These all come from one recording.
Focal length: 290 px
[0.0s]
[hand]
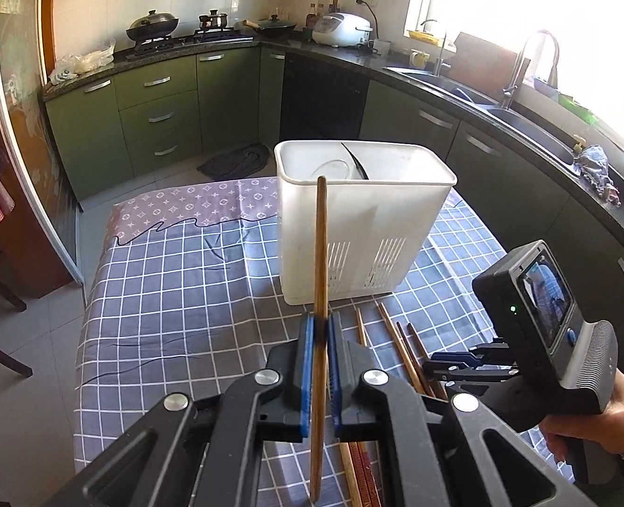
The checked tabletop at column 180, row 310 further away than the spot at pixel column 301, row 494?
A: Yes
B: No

A

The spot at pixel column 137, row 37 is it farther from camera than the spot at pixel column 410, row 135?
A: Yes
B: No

A

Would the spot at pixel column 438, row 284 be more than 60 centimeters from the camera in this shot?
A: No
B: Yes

A

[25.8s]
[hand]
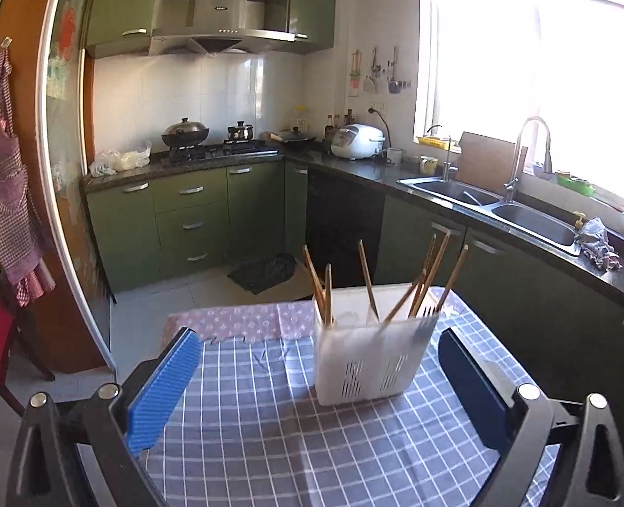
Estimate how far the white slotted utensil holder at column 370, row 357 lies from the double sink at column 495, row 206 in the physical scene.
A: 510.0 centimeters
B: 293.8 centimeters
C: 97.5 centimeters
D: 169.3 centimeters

C

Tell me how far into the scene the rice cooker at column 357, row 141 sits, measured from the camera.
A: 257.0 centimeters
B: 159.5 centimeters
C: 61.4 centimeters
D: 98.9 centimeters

B

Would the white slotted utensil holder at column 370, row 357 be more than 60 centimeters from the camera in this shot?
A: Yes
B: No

B

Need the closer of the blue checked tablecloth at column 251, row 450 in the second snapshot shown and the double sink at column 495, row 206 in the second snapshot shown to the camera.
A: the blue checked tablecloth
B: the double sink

A

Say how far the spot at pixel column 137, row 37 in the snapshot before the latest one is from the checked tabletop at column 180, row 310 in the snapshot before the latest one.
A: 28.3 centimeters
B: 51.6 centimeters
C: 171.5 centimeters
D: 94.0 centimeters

C

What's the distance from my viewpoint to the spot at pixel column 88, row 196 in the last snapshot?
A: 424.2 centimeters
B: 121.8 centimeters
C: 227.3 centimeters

B

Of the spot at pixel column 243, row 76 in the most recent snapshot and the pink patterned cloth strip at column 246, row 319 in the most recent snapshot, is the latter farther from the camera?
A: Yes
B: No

B

